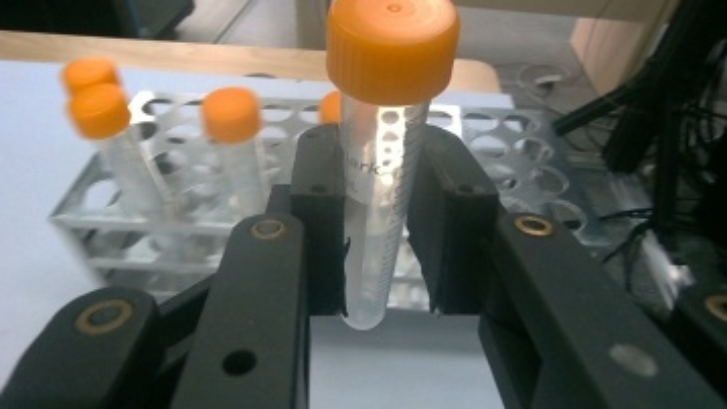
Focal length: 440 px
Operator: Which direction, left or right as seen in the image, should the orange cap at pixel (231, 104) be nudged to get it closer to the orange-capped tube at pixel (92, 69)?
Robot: Left.
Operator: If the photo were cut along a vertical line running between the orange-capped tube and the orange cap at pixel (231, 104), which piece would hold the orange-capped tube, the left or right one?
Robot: Left.
